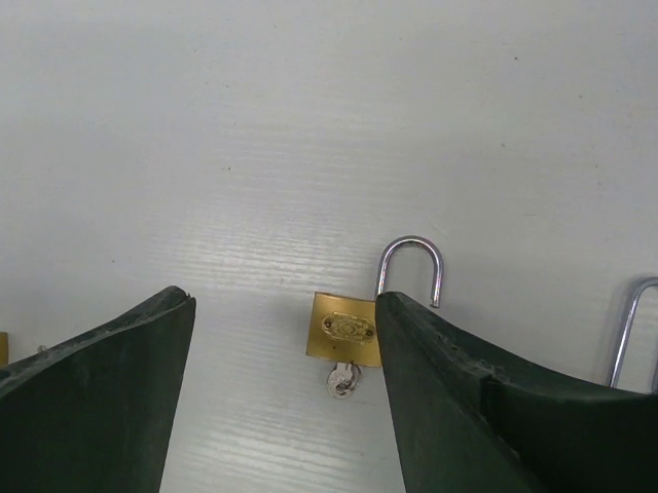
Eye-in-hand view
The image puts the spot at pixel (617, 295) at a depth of 21.5 cm.
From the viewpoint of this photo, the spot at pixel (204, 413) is 22.6 cm away.
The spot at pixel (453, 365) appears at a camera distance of 8.5 cm.
